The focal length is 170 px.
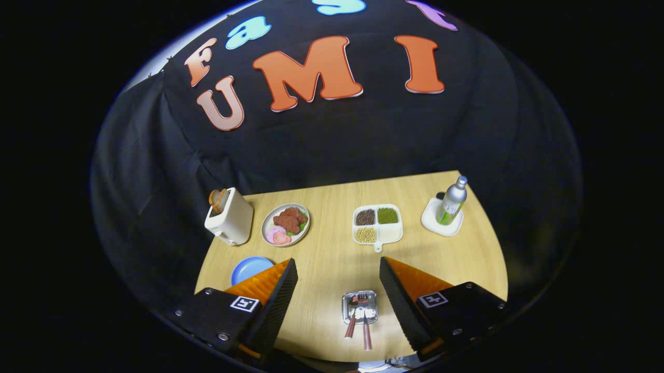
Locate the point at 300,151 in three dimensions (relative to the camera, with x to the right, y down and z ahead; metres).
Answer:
(-0.161, -0.213, 0.720)

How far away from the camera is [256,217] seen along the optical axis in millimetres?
696

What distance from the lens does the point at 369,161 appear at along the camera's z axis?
70.5cm

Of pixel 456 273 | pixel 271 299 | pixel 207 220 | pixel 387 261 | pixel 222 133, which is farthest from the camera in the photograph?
pixel 222 133

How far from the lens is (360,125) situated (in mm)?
582

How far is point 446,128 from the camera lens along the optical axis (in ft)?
1.674

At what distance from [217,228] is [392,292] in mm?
606

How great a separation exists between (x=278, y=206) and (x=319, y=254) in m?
0.311

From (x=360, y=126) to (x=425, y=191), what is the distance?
0.369 metres

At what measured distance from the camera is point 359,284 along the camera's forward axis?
0.387 meters

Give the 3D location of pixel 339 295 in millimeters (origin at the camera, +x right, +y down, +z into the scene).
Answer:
(7, 307, 373)

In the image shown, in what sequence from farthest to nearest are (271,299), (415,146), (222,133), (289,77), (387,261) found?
1. (222,133)
2. (415,146)
3. (289,77)
4. (387,261)
5. (271,299)

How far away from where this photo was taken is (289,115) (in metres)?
0.585

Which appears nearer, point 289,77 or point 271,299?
point 271,299

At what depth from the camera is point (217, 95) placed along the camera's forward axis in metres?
0.497

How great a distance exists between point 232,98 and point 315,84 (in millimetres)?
388

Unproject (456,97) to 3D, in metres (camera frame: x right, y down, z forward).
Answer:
(0.434, -0.399, 0.399)

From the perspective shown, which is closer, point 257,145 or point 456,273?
point 456,273

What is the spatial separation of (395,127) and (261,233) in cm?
67.2

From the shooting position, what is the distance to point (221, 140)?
2.369 feet

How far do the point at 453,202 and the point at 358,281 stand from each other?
1.110 ft

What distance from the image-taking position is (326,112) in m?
0.557

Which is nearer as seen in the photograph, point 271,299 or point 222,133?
point 271,299
